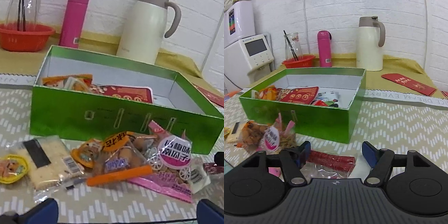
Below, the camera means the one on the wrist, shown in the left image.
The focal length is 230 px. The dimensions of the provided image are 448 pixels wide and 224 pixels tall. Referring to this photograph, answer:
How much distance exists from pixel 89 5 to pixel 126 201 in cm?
68.1

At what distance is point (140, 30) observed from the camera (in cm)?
69.2

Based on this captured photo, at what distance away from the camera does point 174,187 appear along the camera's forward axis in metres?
0.255

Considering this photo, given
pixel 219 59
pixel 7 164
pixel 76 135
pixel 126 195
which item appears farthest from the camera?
pixel 219 59

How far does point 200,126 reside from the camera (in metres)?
0.320

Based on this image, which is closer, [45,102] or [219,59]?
[45,102]

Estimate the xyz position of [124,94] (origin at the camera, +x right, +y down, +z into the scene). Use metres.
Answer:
(0.020, -0.028, 0.378)

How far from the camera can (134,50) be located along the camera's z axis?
718 mm

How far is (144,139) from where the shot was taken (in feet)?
0.864

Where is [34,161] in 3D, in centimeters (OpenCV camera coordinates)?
(-8.3, 5.0, 23.4)

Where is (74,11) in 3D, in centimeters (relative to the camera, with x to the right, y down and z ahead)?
(-11.5, -30.4, 65.0)

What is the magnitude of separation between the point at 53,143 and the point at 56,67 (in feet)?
0.778

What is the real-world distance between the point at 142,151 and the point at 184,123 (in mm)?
93

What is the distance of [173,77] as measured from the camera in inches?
19.92

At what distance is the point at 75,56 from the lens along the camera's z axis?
456 mm

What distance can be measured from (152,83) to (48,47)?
1.204ft

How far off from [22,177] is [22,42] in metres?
0.463

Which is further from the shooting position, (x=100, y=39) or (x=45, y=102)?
(x=100, y=39)

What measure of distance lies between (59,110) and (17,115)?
0.088m

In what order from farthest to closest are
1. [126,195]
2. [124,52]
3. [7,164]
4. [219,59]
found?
[219,59] > [124,52] > [126,195] > [7,164]

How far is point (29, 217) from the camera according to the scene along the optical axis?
0.331 ft

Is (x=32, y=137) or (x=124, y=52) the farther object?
(x=124, y=52)

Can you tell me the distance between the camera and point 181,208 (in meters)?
0.236
